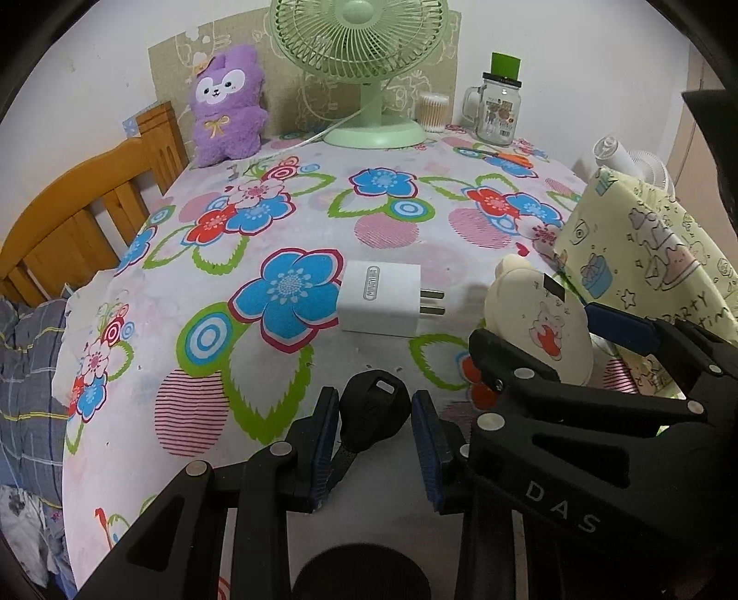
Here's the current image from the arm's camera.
- What horizontal direction, left or right, takes the white plug charger to the purple plush in this picture?
- Left.
- in the frame, does the purple plush sit left or right of the cotton-swab tub at pixel (434, 111)?
- Left.
- Is the white plug charger wider than a width of 4 inches? Reply YES or NO.
- NO.
- Suppose the white plug charger doesn't move. Would the purple plush have to travel farther from the camera or closer to the camera to reach it?
- Closer.
- The white plug charger is fixed in place. Closer to the camera or farther from it: which way does the cotton-swab tub at pixel (434, 111) have to go to reach it?
- Closer.
